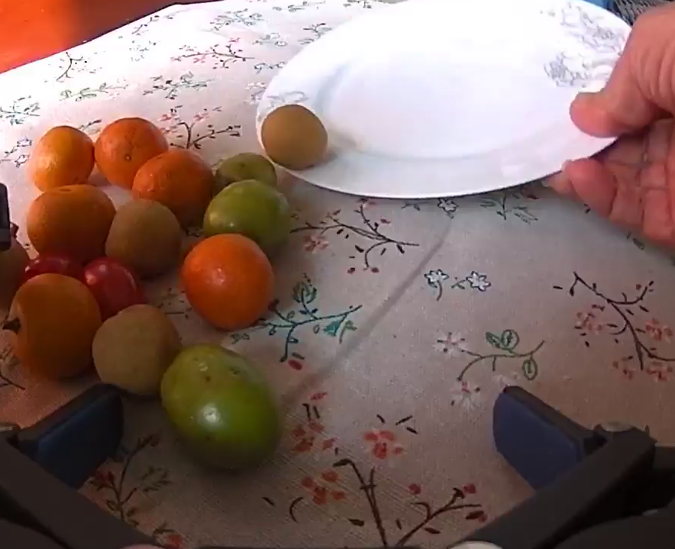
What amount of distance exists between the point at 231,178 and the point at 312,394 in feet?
0.320

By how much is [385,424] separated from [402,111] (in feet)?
0.541

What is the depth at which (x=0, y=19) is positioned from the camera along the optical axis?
34.2 cm

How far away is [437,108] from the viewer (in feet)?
0.848

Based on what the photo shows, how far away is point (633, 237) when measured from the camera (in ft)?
0.743

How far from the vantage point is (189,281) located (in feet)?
0.562

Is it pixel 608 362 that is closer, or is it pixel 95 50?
pixel 608 362

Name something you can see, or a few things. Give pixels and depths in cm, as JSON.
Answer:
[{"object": "green fruit", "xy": [220, 405], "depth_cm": 13.1}, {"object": "white plate", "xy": [437, 96], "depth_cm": 26.2}]

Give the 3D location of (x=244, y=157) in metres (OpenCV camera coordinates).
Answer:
(-0.037, -0.047, 0.224)

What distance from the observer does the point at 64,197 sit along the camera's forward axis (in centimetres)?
19.0

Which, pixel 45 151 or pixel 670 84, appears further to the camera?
pixel 45 151

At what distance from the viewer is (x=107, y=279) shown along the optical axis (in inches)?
6.73

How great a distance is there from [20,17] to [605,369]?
0.441 m

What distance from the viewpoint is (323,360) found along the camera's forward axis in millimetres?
172

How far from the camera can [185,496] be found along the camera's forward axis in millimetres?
133

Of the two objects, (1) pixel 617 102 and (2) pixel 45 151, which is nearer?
(1) pixel 617 102

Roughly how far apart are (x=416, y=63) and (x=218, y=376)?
209 mm

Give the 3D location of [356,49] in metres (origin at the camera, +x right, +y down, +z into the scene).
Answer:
(0.011, -0.124, 0.298)
